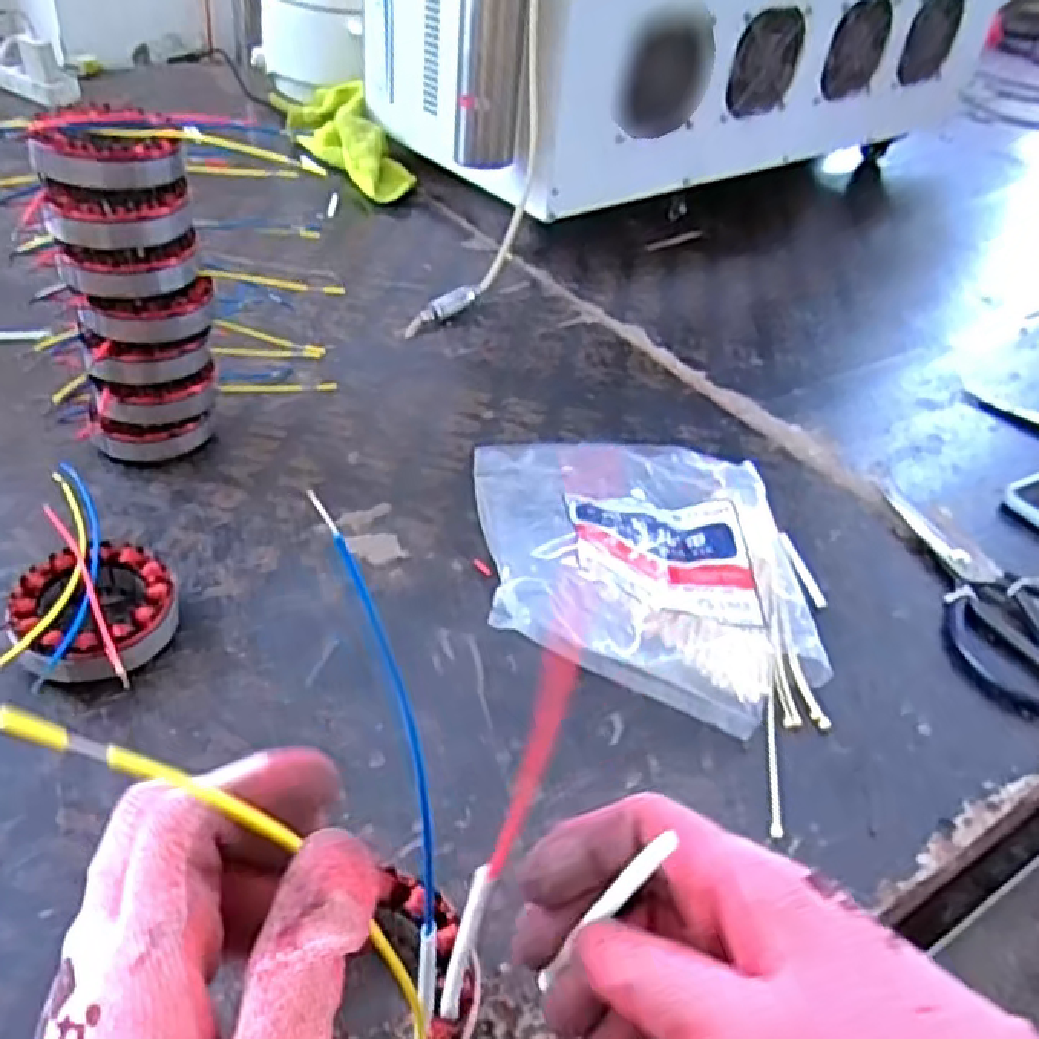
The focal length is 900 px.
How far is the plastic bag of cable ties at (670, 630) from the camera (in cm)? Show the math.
Edges: (472, 452), (830, 724)
True size ≈ 27.3 cm
Size in pixels = sqrt((830 - 472)^2 + (724 - 452)^2) = 450 px
Distance = focal length * true size / size in pixels = 900 * 27.3 / 450 = 54.6 cm
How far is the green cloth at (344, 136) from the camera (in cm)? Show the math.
Edges: (317, 89), (384, 206)
True size ≈ 17.3 cm
Size in pixels = sqrt((384 - 317)^2 + (206 - 89)^2) = 135 px
Distance = focal length * true size / size in pixels = 900 * 17.3 / 135 = 115.3 cm
